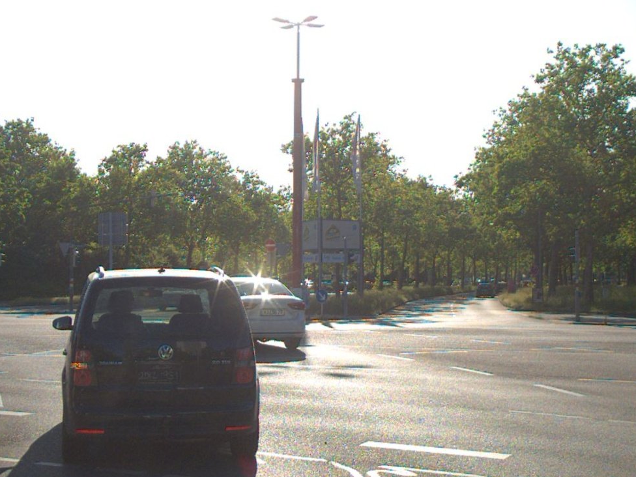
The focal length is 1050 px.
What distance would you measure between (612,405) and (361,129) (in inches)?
1971

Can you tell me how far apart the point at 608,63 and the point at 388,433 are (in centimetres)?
5037

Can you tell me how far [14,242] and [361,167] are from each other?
29736mm

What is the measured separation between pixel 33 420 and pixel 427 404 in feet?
15.7

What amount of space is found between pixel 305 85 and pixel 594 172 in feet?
59.7

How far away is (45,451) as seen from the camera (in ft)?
31.3

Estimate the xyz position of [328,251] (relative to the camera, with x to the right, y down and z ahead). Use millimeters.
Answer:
(549, 683, 55604)

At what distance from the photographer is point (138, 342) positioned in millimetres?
8192

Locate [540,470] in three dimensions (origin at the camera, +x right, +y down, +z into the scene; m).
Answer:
(1.86, 1.85, 8.81)

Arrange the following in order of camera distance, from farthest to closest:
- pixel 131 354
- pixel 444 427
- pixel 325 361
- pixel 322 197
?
pixel 322 197 → pixel 325 361 → pixel 444 427 → pixel 131 354

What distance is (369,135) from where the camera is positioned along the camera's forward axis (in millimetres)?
62579

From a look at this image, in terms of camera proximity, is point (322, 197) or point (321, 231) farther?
point (322, 197)

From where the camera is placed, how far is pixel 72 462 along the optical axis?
8.53 meters

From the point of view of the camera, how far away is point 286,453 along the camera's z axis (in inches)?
378

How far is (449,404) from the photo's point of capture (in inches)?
506

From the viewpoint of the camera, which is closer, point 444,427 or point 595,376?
point 444,427

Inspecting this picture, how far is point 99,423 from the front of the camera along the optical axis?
26.4 ft

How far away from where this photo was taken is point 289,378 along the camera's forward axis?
16.1m

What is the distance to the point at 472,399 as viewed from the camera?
13.7 m

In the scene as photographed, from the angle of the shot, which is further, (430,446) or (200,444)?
(430,446)

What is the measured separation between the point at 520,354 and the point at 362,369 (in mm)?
4360

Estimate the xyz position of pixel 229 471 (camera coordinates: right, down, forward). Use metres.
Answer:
(-0.72, 1.82, 8.53)

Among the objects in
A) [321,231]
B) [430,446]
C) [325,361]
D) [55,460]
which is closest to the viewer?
[55,460]
